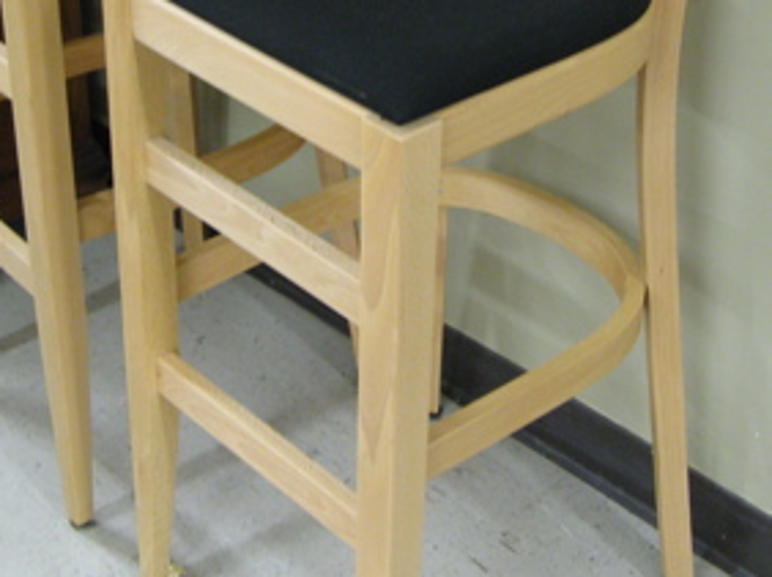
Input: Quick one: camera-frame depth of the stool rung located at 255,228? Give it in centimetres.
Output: 210 centimetres
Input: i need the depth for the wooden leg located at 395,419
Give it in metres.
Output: 2.01 metres
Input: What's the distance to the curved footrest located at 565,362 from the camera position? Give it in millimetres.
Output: 2199 millimetres
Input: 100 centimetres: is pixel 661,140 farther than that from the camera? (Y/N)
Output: Y
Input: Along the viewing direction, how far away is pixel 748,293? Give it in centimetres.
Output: 235 centimetres
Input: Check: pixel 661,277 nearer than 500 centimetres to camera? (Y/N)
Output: Y
